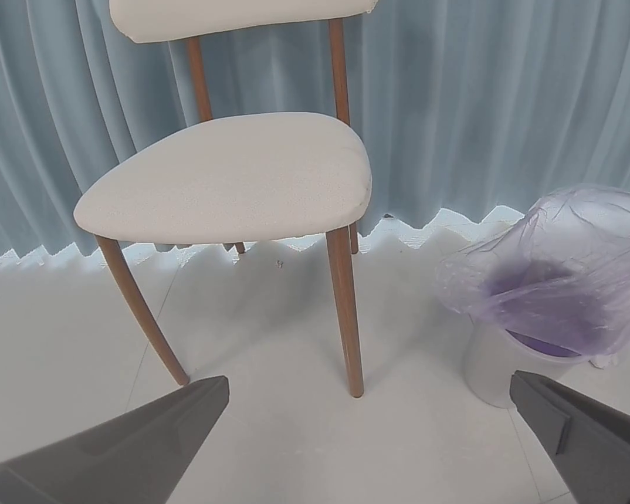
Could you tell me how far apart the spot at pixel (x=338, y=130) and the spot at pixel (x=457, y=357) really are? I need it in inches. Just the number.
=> 20.7
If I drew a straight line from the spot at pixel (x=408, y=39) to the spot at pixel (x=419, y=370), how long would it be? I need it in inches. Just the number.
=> 29.3
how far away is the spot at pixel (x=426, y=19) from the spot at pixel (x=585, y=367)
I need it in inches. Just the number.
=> 34.4
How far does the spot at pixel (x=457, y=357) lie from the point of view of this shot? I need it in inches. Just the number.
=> 23.6
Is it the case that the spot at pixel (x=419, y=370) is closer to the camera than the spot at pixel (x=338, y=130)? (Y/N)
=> N
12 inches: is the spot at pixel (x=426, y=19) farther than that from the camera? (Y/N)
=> Y
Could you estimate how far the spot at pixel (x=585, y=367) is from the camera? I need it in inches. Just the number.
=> 19.8
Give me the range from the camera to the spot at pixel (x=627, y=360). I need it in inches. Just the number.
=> 18.6
